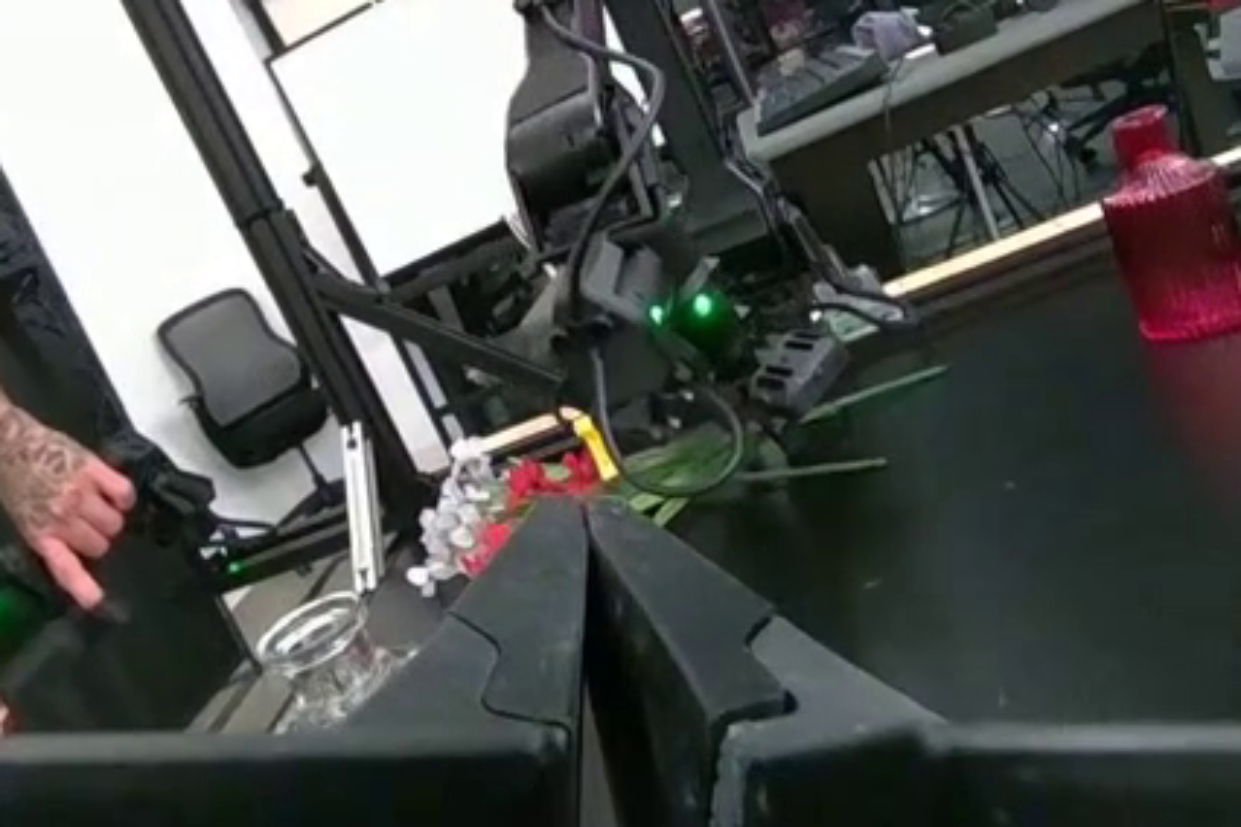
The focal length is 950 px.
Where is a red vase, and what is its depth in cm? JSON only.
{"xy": [1181, 254], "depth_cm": 50.6}
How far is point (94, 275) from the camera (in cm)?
302.0
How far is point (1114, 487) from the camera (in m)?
0.43
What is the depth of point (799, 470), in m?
0.59
